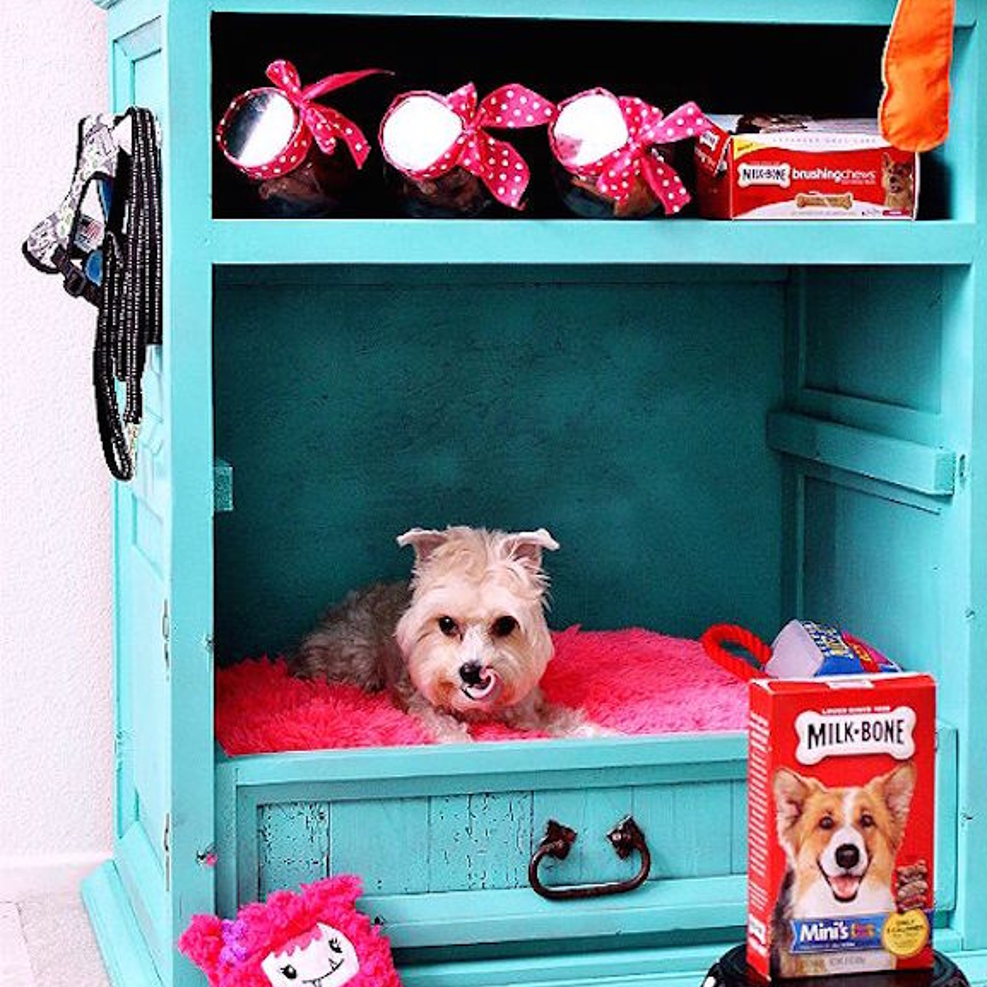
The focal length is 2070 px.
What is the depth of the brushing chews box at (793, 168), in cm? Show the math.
Edges: (695, 168), (919, 168)
Physical span ≈ 20.9 cm
Apparent span = 919 - 695 = 224 px
Distance = focal length × physical span / apparent span = 2070 × 20.9 / 224 = 193.1 cm
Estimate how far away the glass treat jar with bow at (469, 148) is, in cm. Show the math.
Edges: (381, 121), (550, 121)
Physical span ≈ 15.3 cm
Apparent span = 550 - 381 = 169 px
Distance = focal length × physical span / apparent span = 2070 × 15.3 / 169 = 187.4 cm
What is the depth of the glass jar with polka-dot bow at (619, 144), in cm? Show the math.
Edges: (546, 129), (713, 129)
Physical span ≈ 15.1 cm
Apparent span = 713 - 546 = 167 px
Distance = focal length × physical span / apparent span = 2070 × 15.1 / 167 = 187.2 cm
